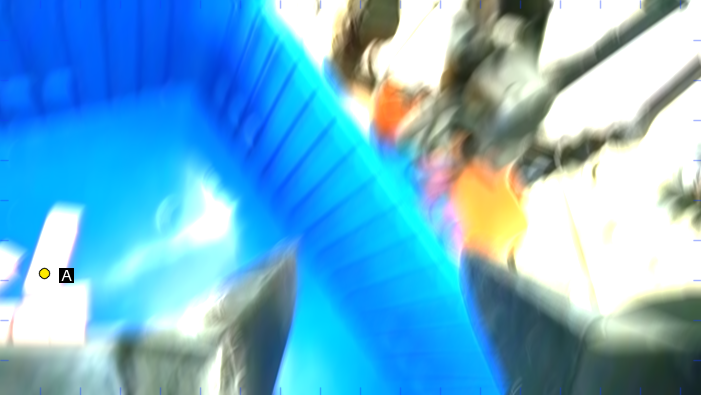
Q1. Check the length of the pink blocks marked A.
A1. 7.6 centimetres.

